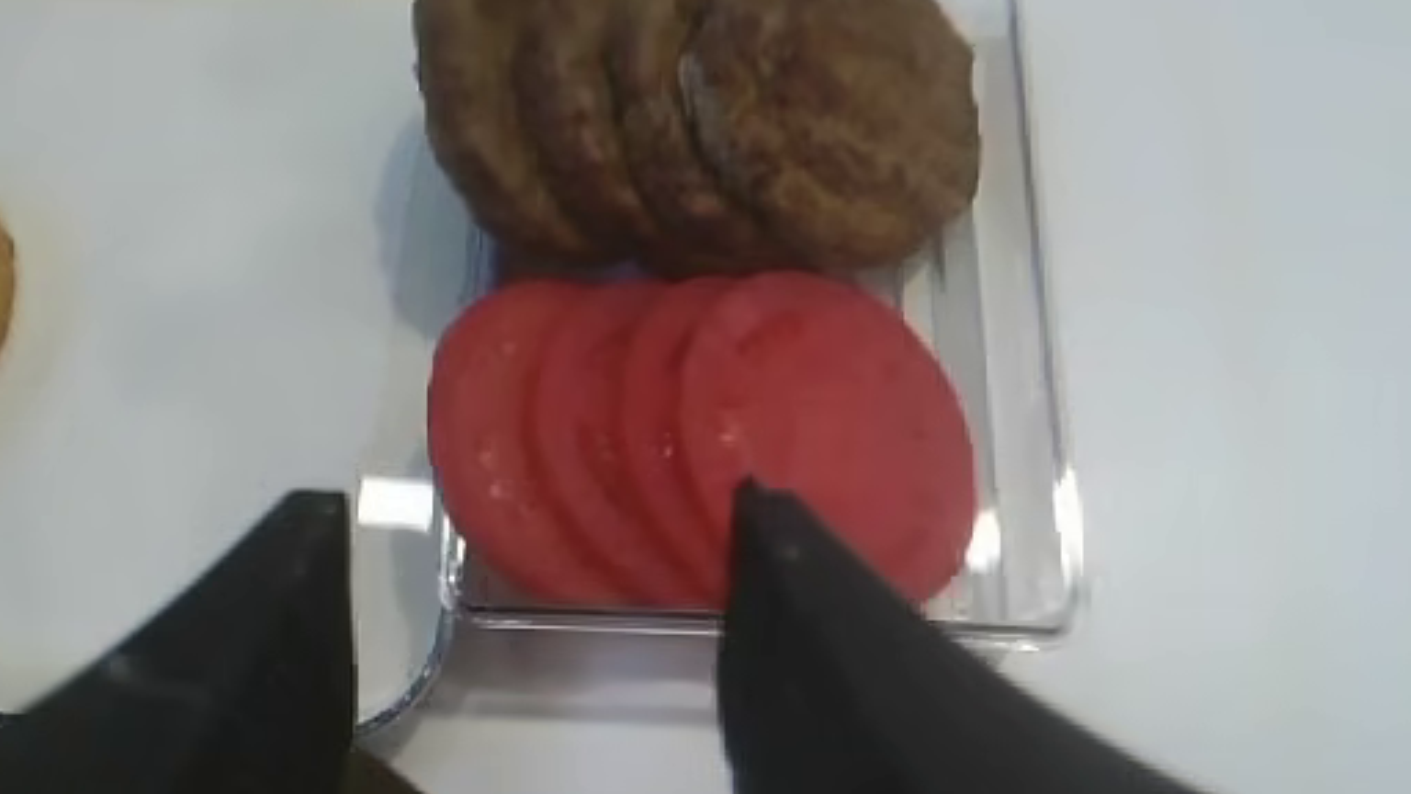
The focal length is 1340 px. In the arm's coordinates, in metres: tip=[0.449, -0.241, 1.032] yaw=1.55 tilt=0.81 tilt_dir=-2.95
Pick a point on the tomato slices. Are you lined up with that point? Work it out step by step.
Tomato slices: pixel (698, 434)
Going straight down, the gripper lands at: (715, 777)
Offset right in the image ~ 0.003 m
Offset up in the image ~ 0.068 m
Image right, in the arm's axes = (cos(yaw), sin(yaw)) = (cos(1.55), sin(1.55)) = (0.021, 1.000)
Image up, in the arm's axes = (-sin(yaw), cos(yaw)) = (-1.000, 0.021)
Move = offset right * image right + offset up * image up = 0.003 * (0.021, 1.000) + 0.068 * (-1.000, 0.021) = (-0.068, 0.004) m
Goal = tip + move = (0.449, -0.241) + (-0.068, 0.004) = (0.381, -0.237) m
Length of the move = sqrt((-0.068)**2 + 0.004**2) = 0.068 m
Lined up (within 0.02 m)? 0.068 >= 0.02, so no
